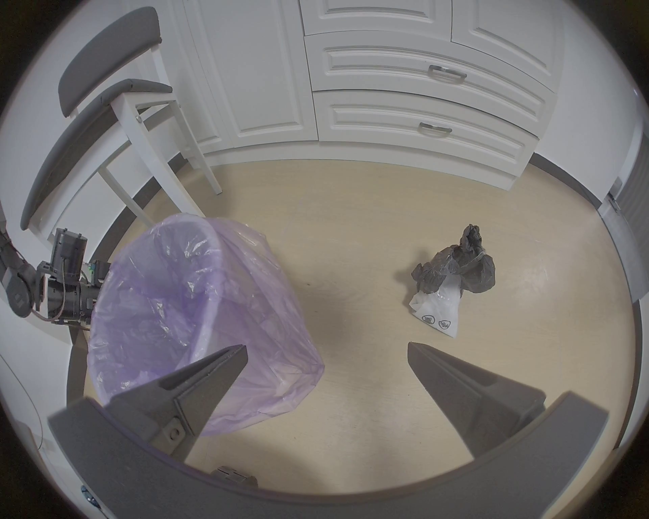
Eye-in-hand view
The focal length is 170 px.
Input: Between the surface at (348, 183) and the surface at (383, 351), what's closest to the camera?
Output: The surface at (383, 351) is closest.
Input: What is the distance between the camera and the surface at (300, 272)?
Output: The surface at (300, 272) sits about 39.0 cm away.
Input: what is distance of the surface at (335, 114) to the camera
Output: 47.7 cm.
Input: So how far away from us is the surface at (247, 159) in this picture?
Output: Roughly 72.0 cm.
